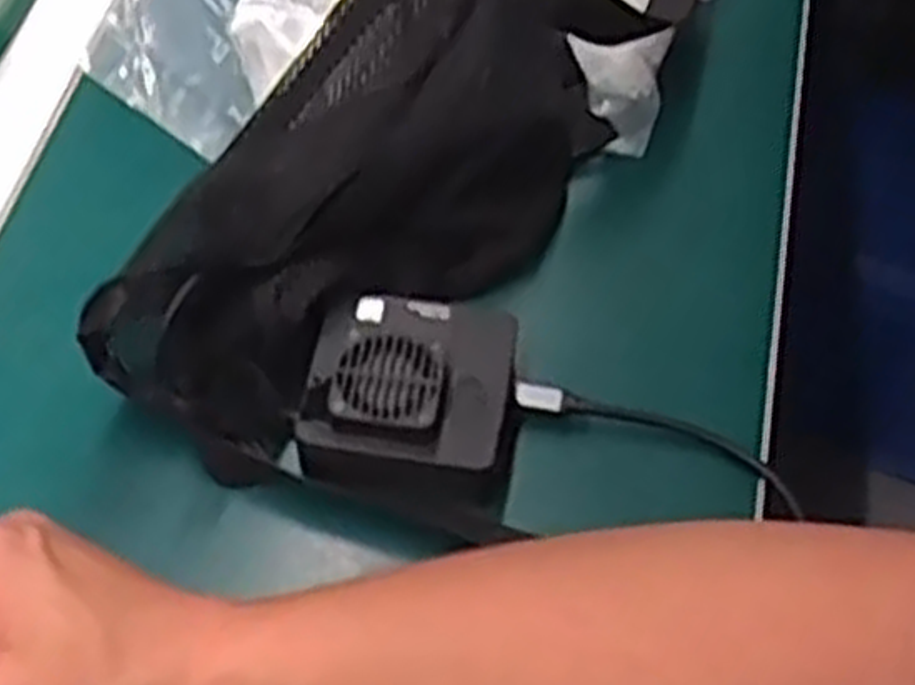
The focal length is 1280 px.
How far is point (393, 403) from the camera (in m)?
0.474
